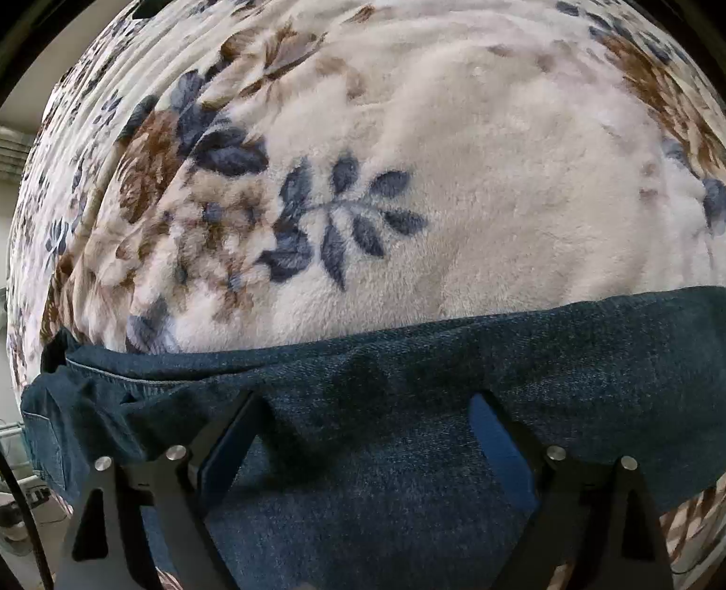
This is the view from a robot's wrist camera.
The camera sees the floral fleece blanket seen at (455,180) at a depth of 0.105 m.
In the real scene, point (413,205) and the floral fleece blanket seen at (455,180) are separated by 0.021 m, point to point.
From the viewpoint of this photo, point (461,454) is 0.097 m away.
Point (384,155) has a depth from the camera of 0.111 m.
